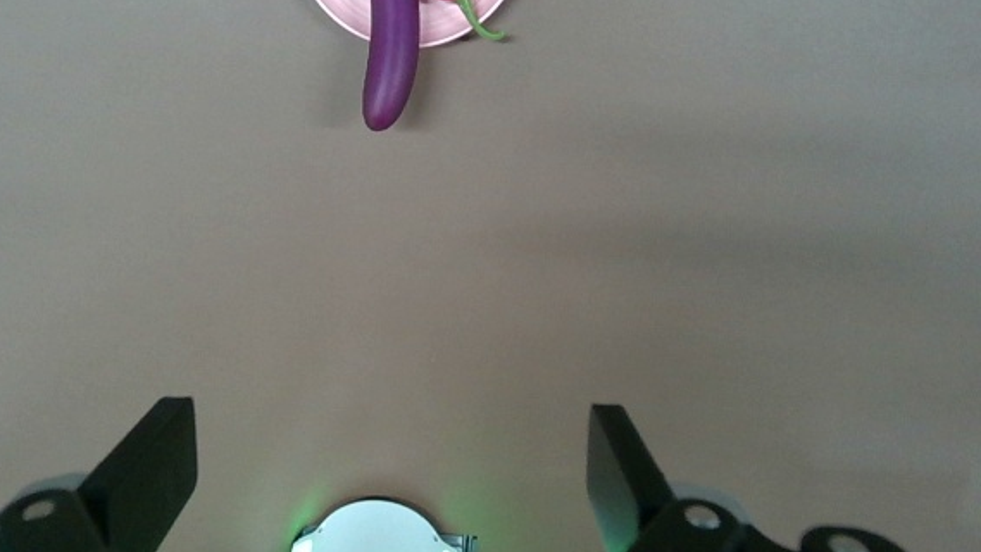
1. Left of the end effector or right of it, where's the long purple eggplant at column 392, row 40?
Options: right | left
left
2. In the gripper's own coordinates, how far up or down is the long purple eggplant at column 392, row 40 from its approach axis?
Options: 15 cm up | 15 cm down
15 cm up
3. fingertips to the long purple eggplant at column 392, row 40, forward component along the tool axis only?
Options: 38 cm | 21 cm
38 cm
